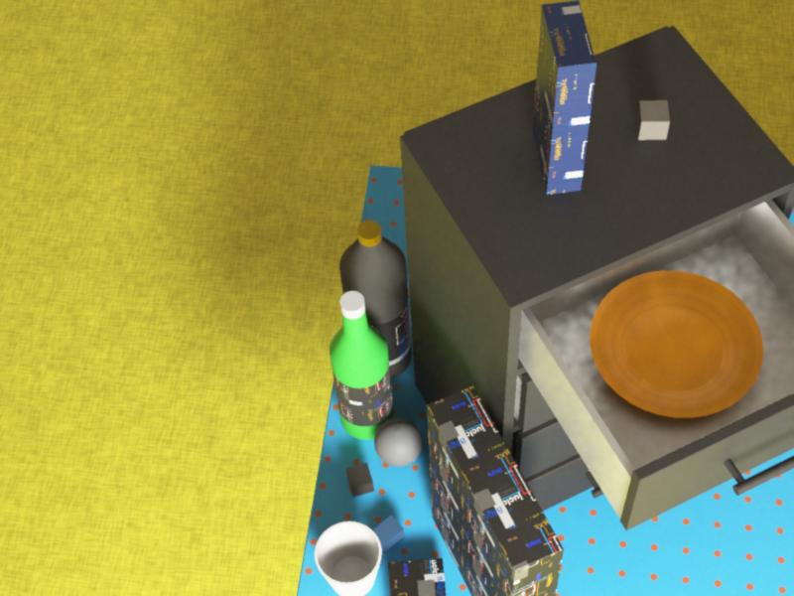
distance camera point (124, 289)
About 9.0 feet.
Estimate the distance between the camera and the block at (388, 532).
About 5.7 feet.
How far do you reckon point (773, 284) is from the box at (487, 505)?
About 1.3 feet.
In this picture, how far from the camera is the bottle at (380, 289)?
About 5.5 feet.
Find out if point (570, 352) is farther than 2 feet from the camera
Yes.
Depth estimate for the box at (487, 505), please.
About 4.7 feet.
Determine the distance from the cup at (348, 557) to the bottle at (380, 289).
About 1.2 feet.
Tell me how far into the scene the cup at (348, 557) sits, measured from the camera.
About 5.7 feet.
